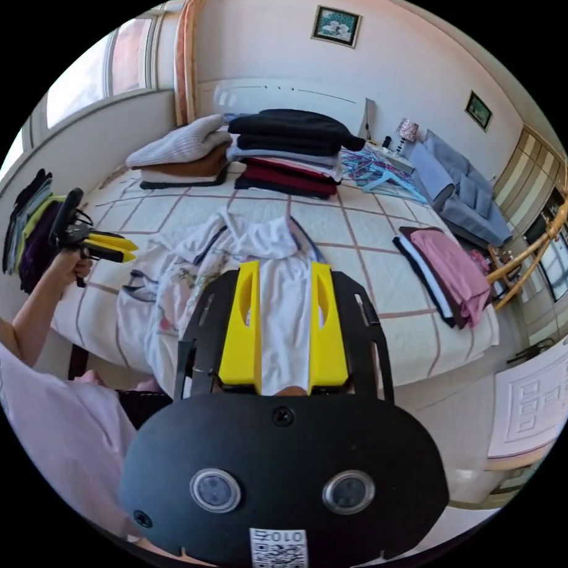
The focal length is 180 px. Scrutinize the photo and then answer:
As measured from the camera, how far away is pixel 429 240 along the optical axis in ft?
1.24

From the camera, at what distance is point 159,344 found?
10.27 inches

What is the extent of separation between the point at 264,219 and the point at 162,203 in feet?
1.22

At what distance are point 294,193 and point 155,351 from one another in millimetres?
570

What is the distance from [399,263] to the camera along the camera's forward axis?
1.398 ft

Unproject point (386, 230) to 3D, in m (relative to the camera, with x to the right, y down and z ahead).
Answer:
(0.334, -0.177, 0.503)

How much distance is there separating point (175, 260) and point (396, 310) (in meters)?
0.51

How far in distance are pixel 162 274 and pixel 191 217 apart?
195mm

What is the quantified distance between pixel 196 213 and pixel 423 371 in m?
0.74

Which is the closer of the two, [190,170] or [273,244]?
[273,244]

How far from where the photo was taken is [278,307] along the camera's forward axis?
31.9cm

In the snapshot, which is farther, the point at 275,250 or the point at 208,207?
the point at 208,207

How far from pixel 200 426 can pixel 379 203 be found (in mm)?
787

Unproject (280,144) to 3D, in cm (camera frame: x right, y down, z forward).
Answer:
(-1.1, -37.7, 39.0)

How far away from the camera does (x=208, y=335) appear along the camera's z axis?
2.88 inches

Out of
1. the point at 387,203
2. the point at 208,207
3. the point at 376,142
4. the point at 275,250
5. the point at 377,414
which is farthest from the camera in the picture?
the point at 376,142

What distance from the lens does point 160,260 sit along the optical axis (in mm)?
348

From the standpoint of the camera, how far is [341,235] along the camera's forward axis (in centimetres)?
45.4

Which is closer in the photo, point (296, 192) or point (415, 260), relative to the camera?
point (415, 260)

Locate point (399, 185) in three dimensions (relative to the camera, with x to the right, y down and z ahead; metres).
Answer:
(0.621, -0.536, 0.735)

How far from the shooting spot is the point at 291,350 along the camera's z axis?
285 millimetres

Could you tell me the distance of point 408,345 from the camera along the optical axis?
311 millimetres

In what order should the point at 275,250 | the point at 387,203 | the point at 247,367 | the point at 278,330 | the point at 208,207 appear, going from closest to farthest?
1. the point at 247,367
2. the point at 278,330
3. the point at 275,250
4. the point at 208,207
5. the point at 387,203
